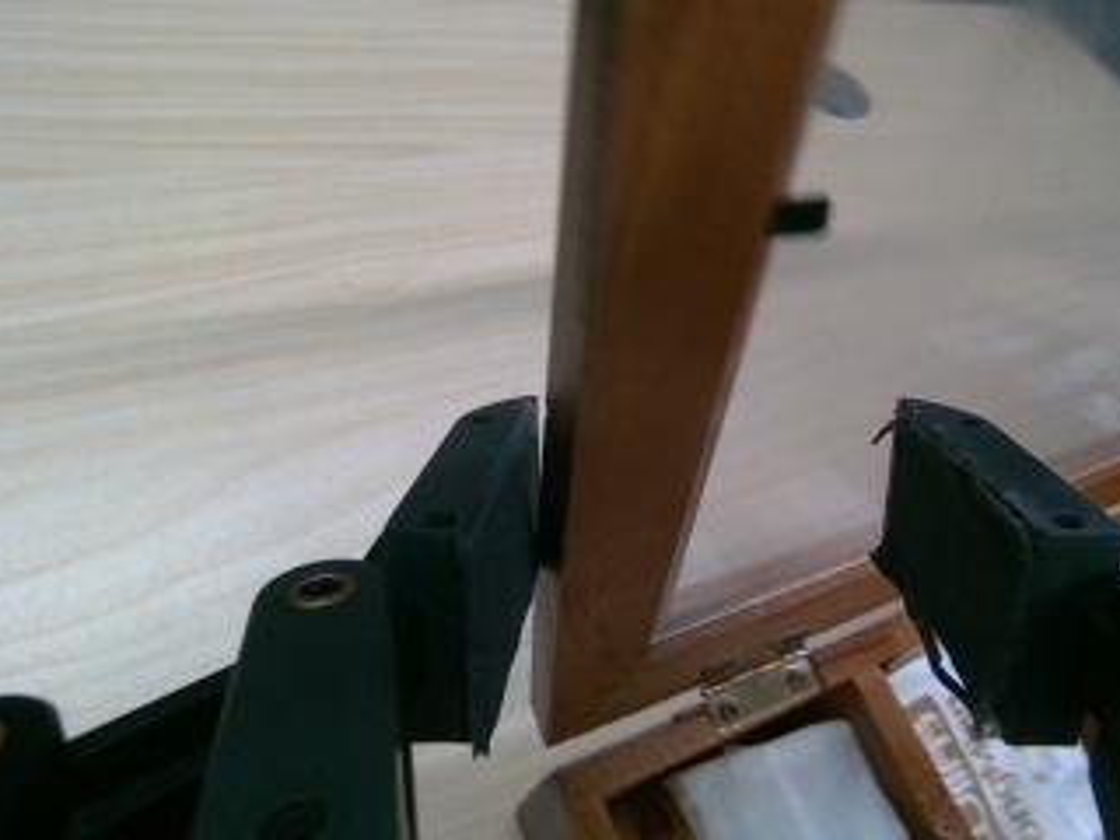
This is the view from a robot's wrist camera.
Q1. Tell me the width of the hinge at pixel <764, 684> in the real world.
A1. 1.1cm.

